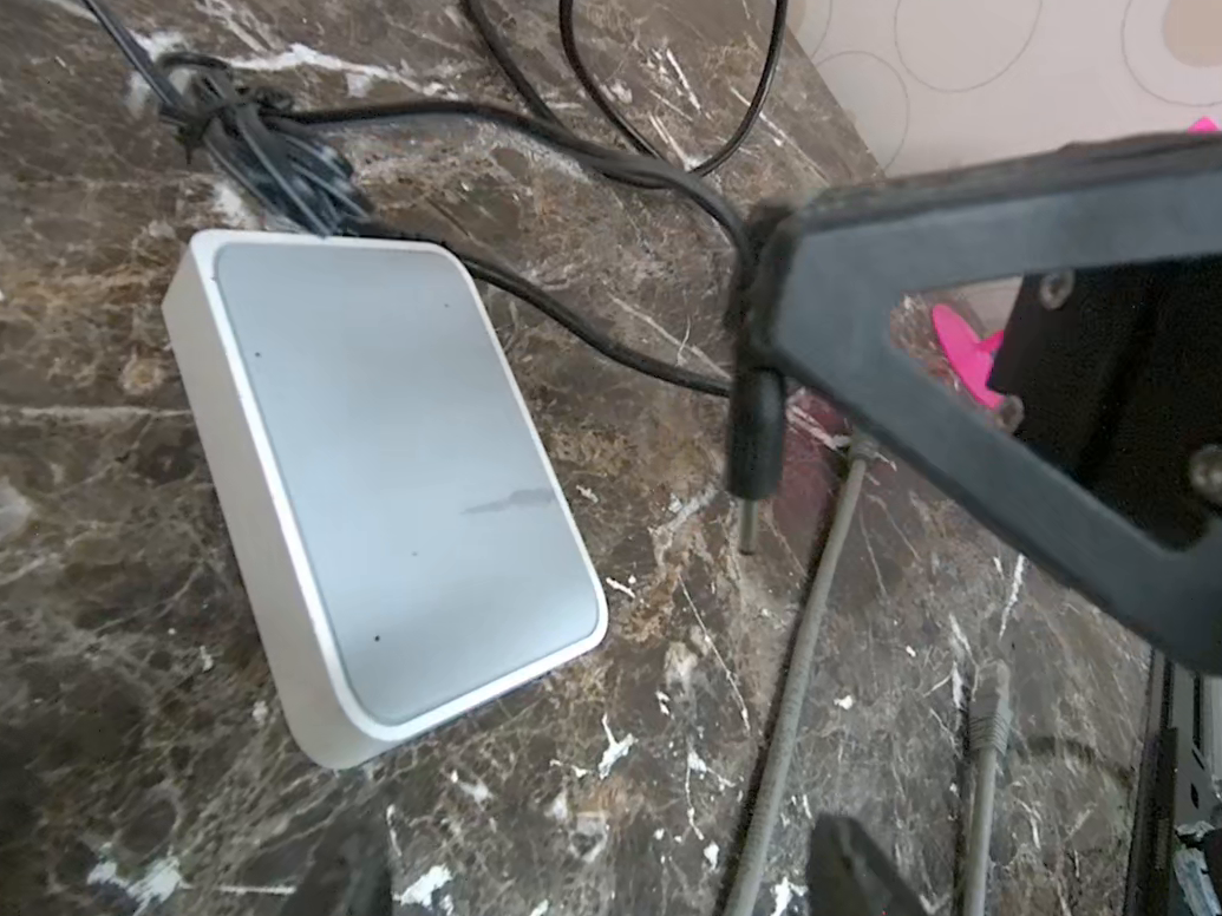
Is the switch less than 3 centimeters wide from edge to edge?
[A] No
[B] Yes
A
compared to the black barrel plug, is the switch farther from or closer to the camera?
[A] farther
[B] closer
A
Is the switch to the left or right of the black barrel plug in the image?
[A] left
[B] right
A
